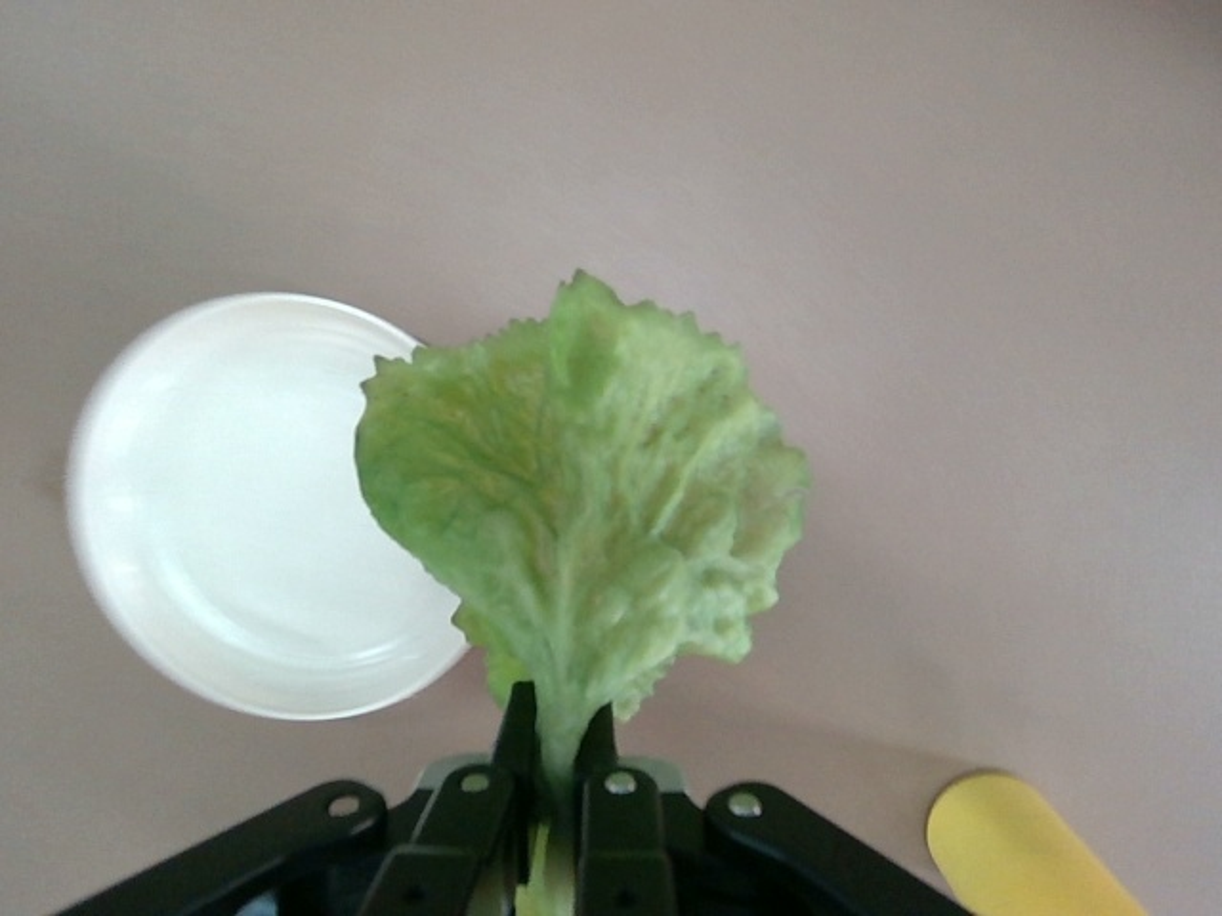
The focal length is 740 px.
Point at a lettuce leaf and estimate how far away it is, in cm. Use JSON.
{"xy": [583, 468], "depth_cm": 14.6}
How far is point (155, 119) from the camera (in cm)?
32.9
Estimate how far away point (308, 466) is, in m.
0.347
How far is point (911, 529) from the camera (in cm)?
35.7
